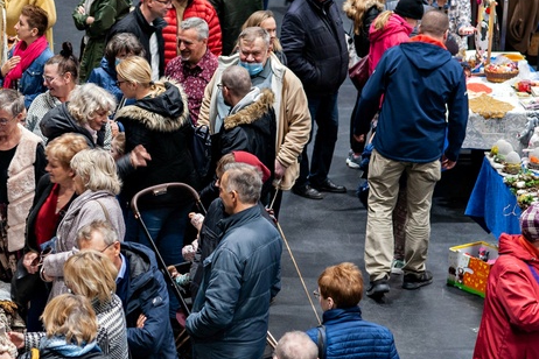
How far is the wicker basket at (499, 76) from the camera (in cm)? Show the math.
Opposite edges: (484, 73), (517, 74)
Real size ≈ 21.9 cm
Size in pixels = √((517 - 484)² + (74 - 73)²) = 33 px
Focal length ≈ 2670 px
Distance from the camera = focal length × real size / size in pixels = 2670 × 21.9 / 33 = 1771.9 cm
